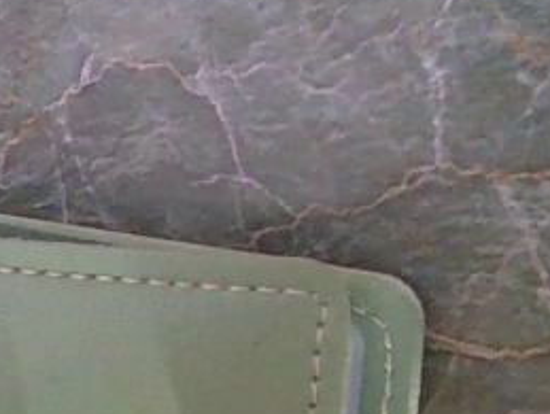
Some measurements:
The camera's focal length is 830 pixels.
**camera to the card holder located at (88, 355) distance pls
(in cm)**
9.4

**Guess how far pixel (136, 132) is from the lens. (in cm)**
10.5

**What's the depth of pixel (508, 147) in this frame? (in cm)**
9.2

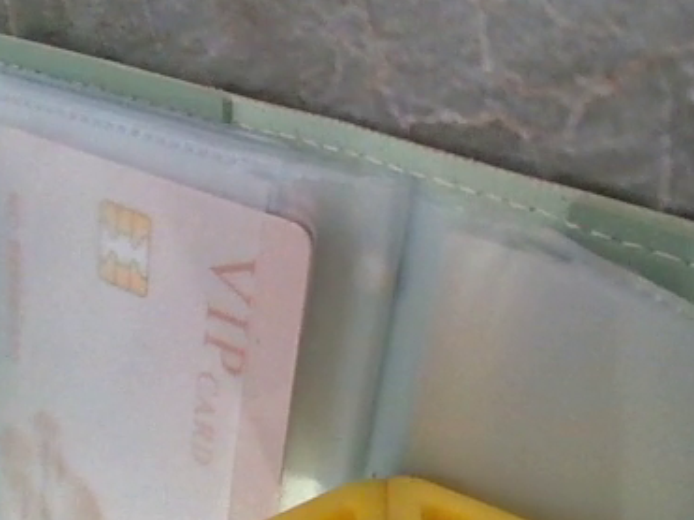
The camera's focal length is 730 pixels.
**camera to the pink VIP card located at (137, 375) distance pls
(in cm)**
11.0

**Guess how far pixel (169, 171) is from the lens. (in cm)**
9.9

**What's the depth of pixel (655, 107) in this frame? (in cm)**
6.9

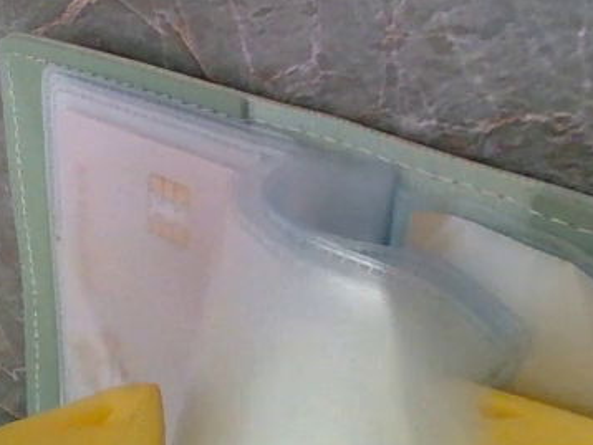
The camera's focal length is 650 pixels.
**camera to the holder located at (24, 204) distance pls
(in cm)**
13.6

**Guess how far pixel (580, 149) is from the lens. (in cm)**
7.5

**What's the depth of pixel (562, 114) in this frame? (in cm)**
7.5

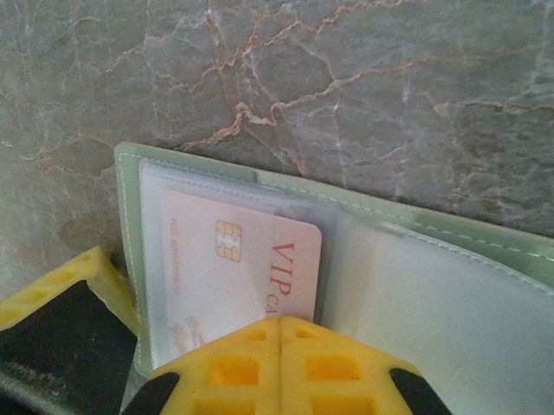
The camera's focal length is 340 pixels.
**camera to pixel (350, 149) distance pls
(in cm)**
8.3

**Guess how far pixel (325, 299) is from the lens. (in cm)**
9.3

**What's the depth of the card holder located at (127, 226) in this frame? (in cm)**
13.6

